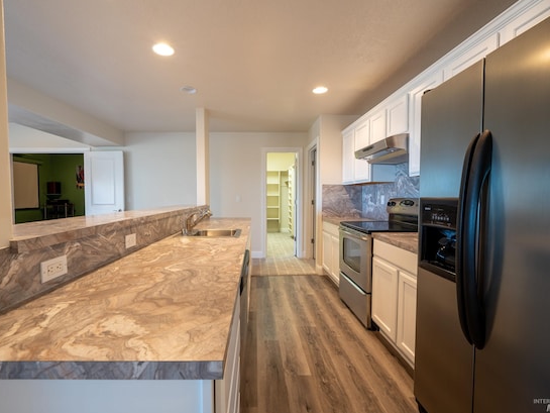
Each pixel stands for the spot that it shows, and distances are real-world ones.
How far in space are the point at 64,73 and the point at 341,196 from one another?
3.54 metres

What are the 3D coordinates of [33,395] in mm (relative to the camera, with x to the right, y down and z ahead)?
(-509, 397, 485)

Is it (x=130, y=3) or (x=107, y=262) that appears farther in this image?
(x=130, y=3)

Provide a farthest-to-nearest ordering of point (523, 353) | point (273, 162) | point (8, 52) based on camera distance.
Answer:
point (273, 162)
point (8, 52)
point (523, 353)

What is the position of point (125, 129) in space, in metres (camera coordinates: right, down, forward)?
(-2.80, -1.43, 4.43)

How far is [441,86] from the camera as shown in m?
1.22

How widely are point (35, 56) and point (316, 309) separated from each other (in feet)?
11.5

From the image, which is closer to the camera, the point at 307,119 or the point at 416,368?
the point at 416,368

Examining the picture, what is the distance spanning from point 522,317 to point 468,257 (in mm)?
215

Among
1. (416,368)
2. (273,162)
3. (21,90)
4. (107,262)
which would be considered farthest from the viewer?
(273,162)

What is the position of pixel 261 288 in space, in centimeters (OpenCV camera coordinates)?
(-19, 107, 321)

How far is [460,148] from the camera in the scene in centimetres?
109

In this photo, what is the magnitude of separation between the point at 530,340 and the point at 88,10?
2.70 m

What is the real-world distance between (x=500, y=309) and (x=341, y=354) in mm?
1294

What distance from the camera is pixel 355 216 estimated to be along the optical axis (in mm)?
3610

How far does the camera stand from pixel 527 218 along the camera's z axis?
2.73ft

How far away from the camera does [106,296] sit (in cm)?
76

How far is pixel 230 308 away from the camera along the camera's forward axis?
0.70 metres

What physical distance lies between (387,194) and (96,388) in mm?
3159

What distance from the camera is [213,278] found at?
37.4 inches

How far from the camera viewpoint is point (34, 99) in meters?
2.66

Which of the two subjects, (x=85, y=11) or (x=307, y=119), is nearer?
(x=85, y=11)

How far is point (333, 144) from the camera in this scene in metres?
3.69
